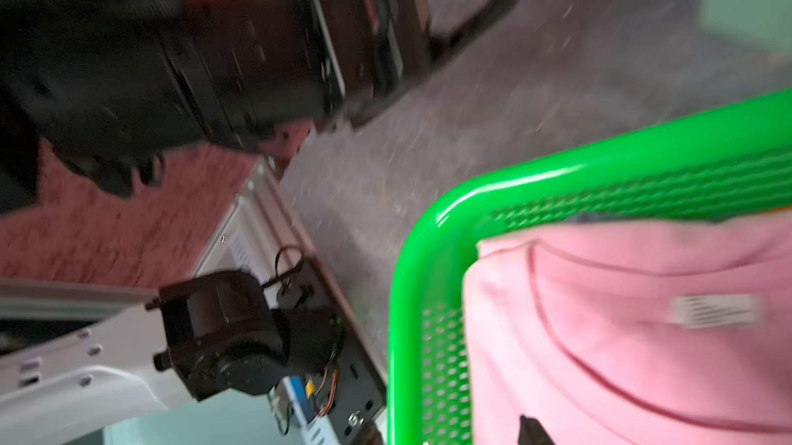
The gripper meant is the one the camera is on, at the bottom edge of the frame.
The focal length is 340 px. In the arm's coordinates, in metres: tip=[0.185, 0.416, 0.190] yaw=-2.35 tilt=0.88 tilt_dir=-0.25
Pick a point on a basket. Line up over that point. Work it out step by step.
Basket: at (772, 152)
Where the gripper would land: (550, 397)
Gap right in the picture ≈ 0.110 m
Gap up in the picture ≈ 0.107 m
Picture right, in the arm's axes = (cos(yaw), sin(yaw)) = (cos(-2.35), sin(-2.35)) = (-0.703, -0.711)
Picture up, in the arm's axes = (-sin(yaw), cos(yaw)) = (0.711, -0.703)
Move = gap right × picture right + gap up × picture up = 0.110 × (-0.703, -0.711) + 0.107 × (0.711, -0.703) = (-0.001, -0.153) m
New position = tip + move = (0.185, 0.416) + (-0.001, -0.153) = (0.184, 0.263) m
Distance to move = √((-0.001)² + (-0.153)²) = 0.153 m
Lined up before the move (within 0.02 m)? 0.153 ≥ 0.02, so no
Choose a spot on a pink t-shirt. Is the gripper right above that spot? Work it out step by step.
Pink t-shirt: at (748, 439)
Where the gripper would land: (550, 397)
Gap right in the picture ≈ 0.082 m
Gap up in the picture ≈ -0.010 m
Picture right, in the arm's axes = (cos(yaw), sin(yaw)) = (cos(-2.35), sin(-2.35)) = (-0.703, -0.711)
Picture up, in the arm's axes = (-sin(yaw), cos(yaw)) = (0.711, -0.703)
Move = gap right × picture right + gap up × picture up = 0.082 × (-0.703, -0.711) + (-0.010) × (0.711, -0.703) = (-0.065, -0.051) m
New position = tip + move = (0.185, 0.416) + (-0.065, -0.051) = (0.120, 0.365) m
Distance to move = √((-0.065)² + (-0.051)²) = 0.083 m
Lined up (within 0.02 m)? 0.083 ≥ 0.02, so no
